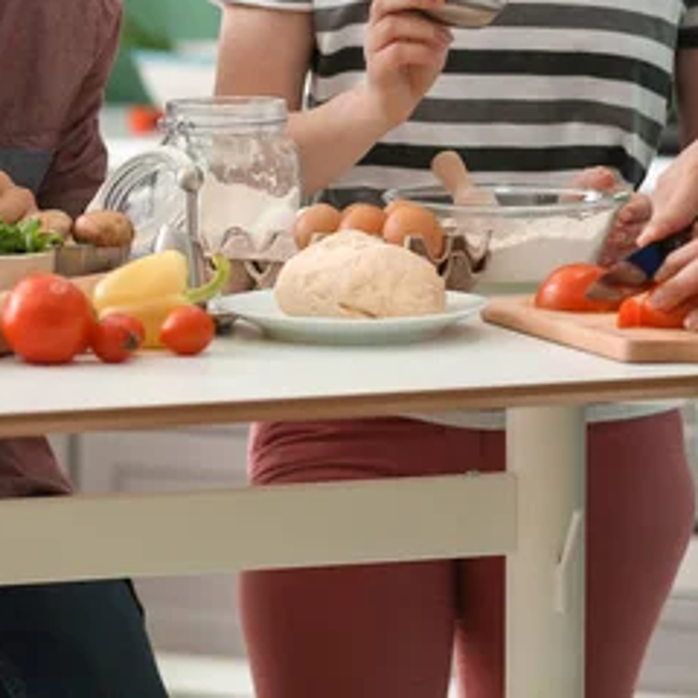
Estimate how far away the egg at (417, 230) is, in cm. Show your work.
Endpoints: (385, 215), (444, 240)
True span ~ 4.6 cm
Span in the image = sqrt((444 - 385)**2 + (240 - 215)**2) = 64 px
Focal length ~ 4490 px
Depth = focal length * true span / span in the image = 4490 * 4.6 / 64 = 322.7 cm
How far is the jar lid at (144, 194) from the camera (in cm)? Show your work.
Endpoints: (145, 148), (145, 255)
True span ~ 7.9 cm
Span in the image = 255 - 148 = 107 px
Depth = focal length * true span / span in the image = 4490 * 7.9 / 107 = 331.5 cm
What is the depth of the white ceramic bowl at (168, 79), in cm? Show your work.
Endpoints: (131, 58), (216, 58)
True span ~ 9.9 cm
Span in the image = 216 - 131 = 85 px
Depth = focal length * true span / span in the image = 4490 * 9.9 / 85 = 523.0 cm
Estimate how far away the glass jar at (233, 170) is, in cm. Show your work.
Endpoints: (234, 97), (234, 260)
True span ~ 11.9 cm
Span in the image = 260 - 97 = 163 px
Depth = focal length * true span / span in the image = 4490 * 11.9 / 163 = 327.8 cm
